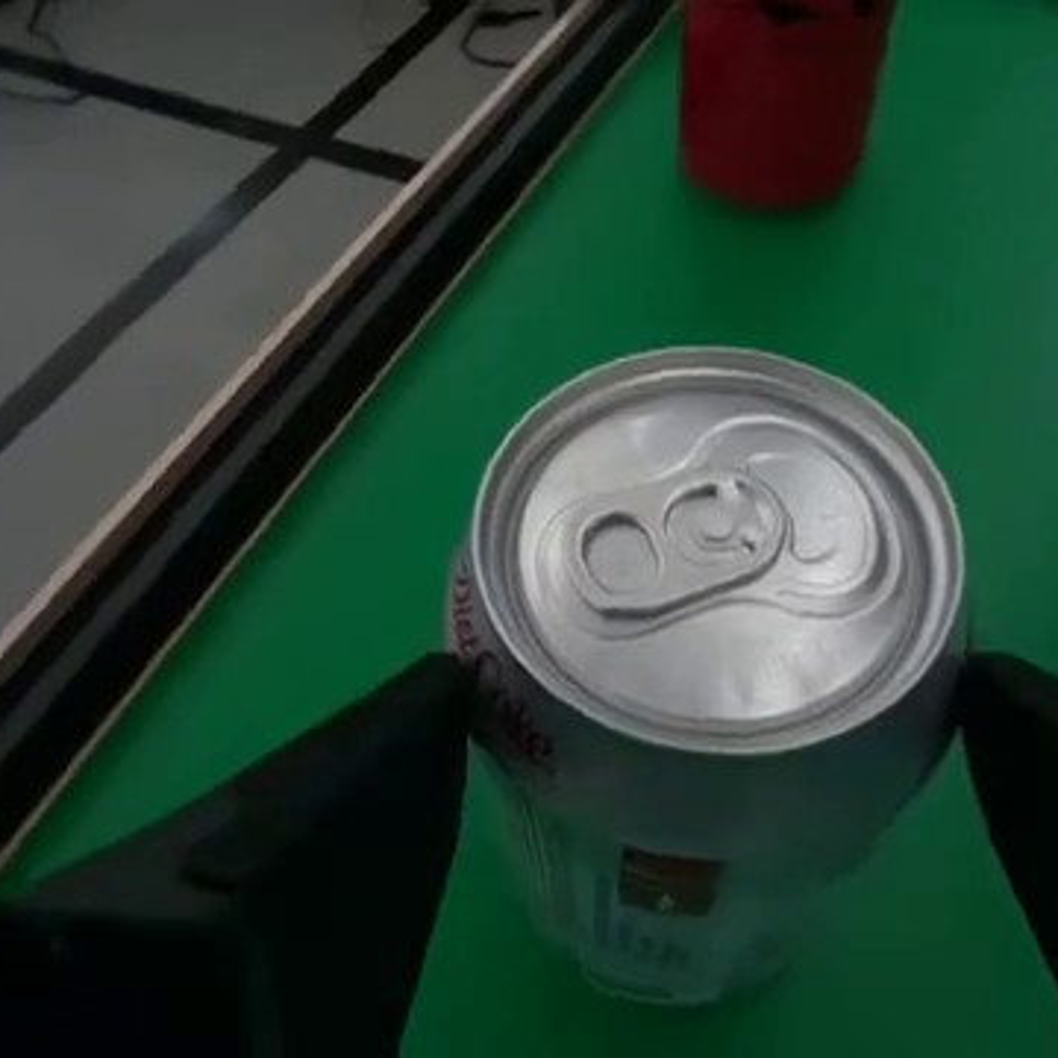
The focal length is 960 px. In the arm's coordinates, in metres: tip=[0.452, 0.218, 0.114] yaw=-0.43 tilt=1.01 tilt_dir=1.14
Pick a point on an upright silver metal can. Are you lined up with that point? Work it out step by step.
Upright silver metal can: pixel (709, 636)
Going straight down, the gripper lands at: (709, 704)
Gap right in the picture ≈ -0.001 m
Gap up in the picture ≈ -0.002 m
Picture right, in the arm's axes = (cos(yaw), sin(yaw)) = (cos(-0.43), sin(-0.43)) = (0.909, -0.417)
Picture up, in the arm's axes = (-sin(yaw), cos(yaw)) = (0.417, 0.909)
Move = gap right × picture right + gap up × picture up = -0.001 × (0.909, -0.417) + (-0.002) × (0.417, 0.909) = (-0.002, -0.001) m
Goal = tip + move = (0.452, 0.218) + (-0.002, -0.001) = (0.450, 0.217) m
Length of the move = √((-0.002)² + (-0.001)²) = 0.002 m
Lined up (within 0.02 m)? 0.002 < 0.02, so yes
